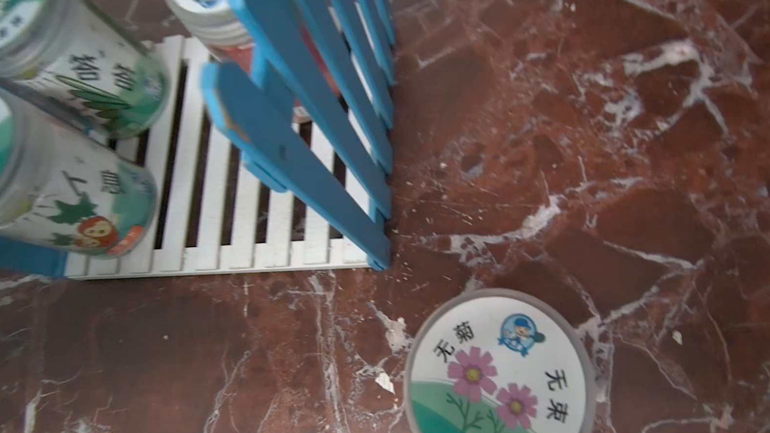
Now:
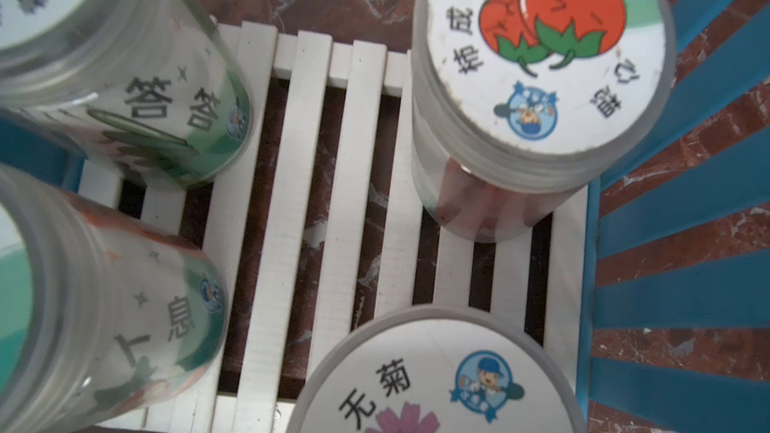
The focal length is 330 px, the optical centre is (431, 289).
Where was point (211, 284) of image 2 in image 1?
[141, 178]
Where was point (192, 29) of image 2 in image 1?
[106, 31]
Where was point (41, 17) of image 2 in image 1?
[20, 27]
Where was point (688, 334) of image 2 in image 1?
[476, 161]
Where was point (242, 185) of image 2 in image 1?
[165, 127]
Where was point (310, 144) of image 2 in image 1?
[200, 93]
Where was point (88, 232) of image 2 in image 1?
[45, 119]
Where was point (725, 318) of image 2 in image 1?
[333, 72]
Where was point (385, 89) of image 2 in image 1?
hidden
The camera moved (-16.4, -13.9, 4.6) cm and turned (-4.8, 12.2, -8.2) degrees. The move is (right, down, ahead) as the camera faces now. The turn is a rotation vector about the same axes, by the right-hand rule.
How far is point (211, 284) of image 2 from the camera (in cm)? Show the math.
Same point in image 1: (141, 178)
Lens distortion: small
Corrected for the turn = (141, 178) rotated by (4.8, -12.2, 8.2) degrees = (-4, 52)
Shift in y = 52 - 284 = -232 px
Pixels from centre = 52 - 289 = -237 px
Depth = (focal length × move down - pixels from centre × move ahead) / shift = (330 × (-13.9) - (-237) × 4.6) / (-232) = (-4587 - (-1090.2)) / (-232) = -3496.8 / (-232) = 15.1 cm
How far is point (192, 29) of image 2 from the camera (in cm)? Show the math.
Same point in image 1: (106, 31)
Lens distortion: small, but non-square pixels can throw off triangulation
Estimated depth ≈ 12.7 cm
